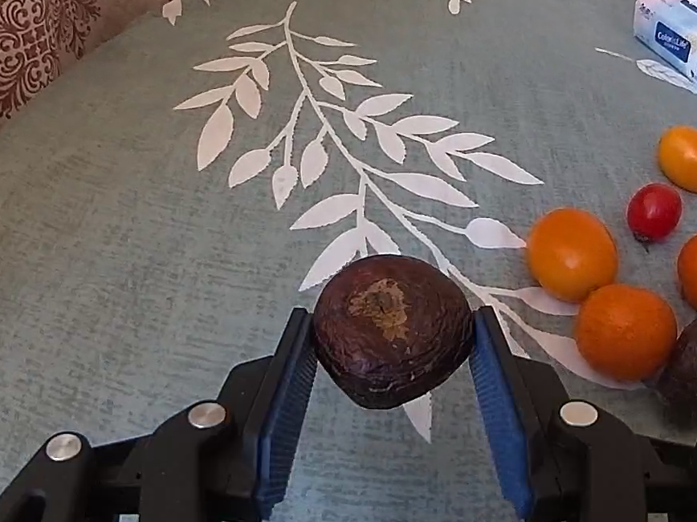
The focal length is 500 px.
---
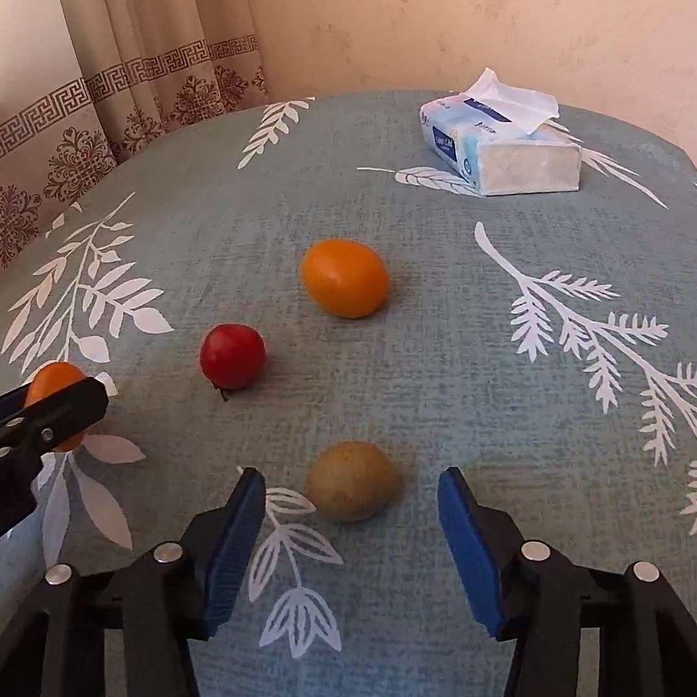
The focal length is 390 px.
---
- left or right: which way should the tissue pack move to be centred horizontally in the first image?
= left
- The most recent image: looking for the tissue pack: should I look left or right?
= right
